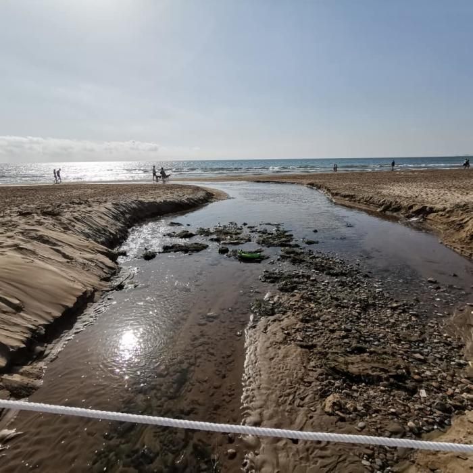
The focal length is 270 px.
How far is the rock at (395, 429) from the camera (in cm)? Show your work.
Opposite edges: (385, 429), (404, 429)
Actual size: about 29.4 cm
Apparent size = 404 - 385 = 19 px
Distance from the camera = focal length * actual size / apparent size = 270 * 29.4 / 19 = 417.8 cm
